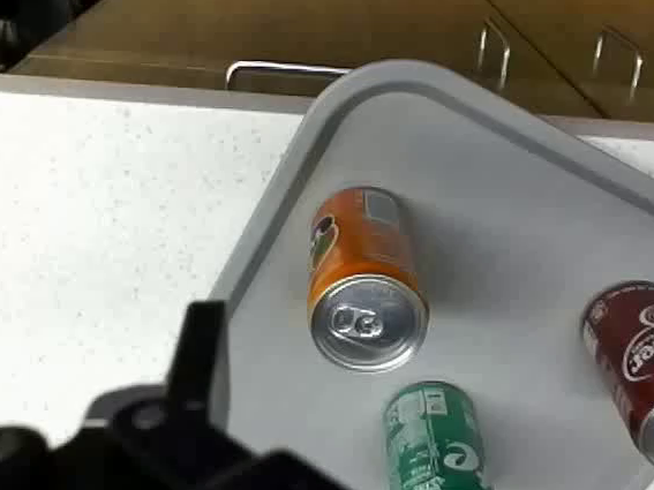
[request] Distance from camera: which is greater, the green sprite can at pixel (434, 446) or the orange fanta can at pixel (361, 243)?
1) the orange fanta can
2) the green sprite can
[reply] 2
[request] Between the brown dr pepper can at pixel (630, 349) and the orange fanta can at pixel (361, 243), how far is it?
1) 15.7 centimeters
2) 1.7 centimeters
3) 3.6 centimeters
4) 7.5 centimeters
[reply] 1
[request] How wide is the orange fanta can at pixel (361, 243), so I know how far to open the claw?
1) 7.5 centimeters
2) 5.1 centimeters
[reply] 2
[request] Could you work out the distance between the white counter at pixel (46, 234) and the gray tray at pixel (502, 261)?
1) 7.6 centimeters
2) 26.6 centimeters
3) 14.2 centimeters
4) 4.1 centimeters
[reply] 2
